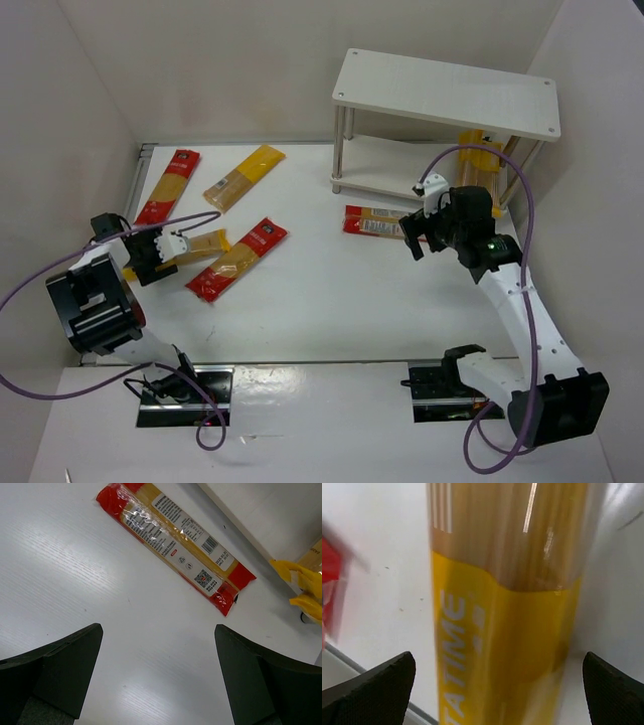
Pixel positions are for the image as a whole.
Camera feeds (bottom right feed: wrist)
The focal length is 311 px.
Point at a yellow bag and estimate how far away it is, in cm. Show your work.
Position in the image: (502, 692)
Edges: (434, 620), (574, 620)
Span in pixels = 574 − 434 = 140 px
Real span ≈ 6.6 cm
Depth = focal length × real span / span in pixels = 311 × 6.6 / 140 = 14.7 cm
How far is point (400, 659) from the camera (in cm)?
13.6
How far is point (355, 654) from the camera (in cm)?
22.7
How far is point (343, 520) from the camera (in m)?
0.176
